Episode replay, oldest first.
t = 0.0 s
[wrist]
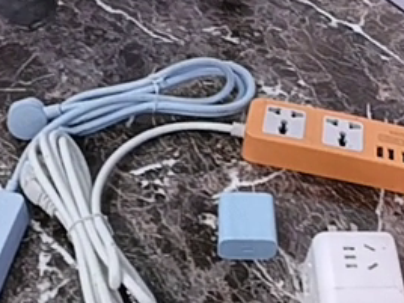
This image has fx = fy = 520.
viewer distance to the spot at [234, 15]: 22.9 inches.
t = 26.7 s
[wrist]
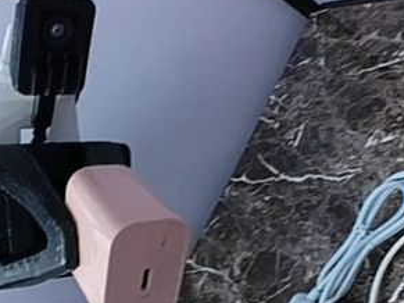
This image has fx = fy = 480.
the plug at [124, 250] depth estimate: 5.3 inches.
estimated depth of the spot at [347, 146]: 24.3 inches.
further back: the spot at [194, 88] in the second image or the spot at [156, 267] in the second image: The spot at [194, 88] in the second image.
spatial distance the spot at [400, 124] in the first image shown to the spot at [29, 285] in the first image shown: 14.2 inches.
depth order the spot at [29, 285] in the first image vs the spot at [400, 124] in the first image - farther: The spot at [400, 124] in the first image.
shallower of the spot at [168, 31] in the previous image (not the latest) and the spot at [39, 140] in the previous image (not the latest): The spot at [39, 140] in the previous image (not the latest).
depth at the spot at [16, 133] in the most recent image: 9.4 inches.
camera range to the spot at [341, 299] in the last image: 19.8 inches.
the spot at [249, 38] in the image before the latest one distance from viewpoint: 21.8 inches.
